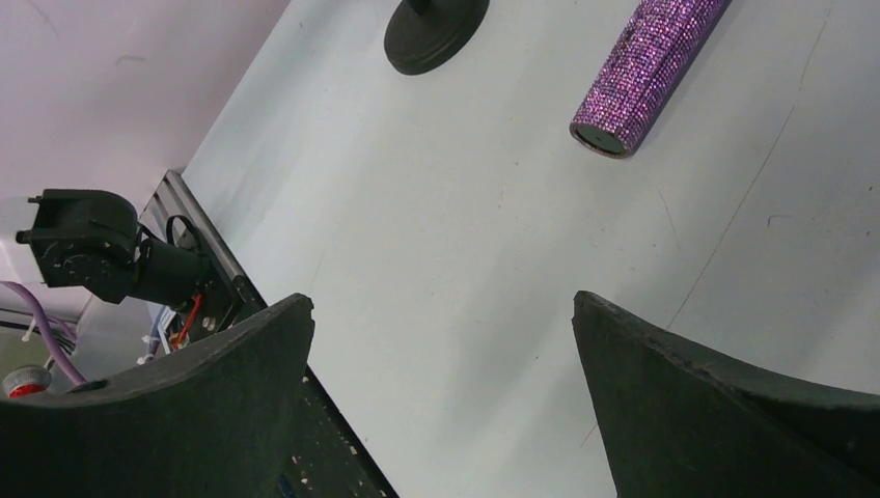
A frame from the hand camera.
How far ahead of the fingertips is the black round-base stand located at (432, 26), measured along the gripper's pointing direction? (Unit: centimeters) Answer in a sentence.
Projected onto the approach axis, the distance from the fingertips to the black round-base stand located at (432, 26) comes to 30.8 cm.
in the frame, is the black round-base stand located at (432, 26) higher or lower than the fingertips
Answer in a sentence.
In the frame, the black round-base stand located at (432, 26) appears higher than the fingertips.
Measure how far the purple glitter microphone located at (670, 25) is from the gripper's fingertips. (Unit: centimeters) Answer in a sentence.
Measured from the fingertips, the purple glitter microphone located at (670, 25) is 18.7 cm away.
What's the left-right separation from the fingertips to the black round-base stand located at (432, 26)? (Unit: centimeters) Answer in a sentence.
With respect to the gripper tips, the lateral displacement of the black round-base stand located at (432, 26) is 1.0 cm to the left.
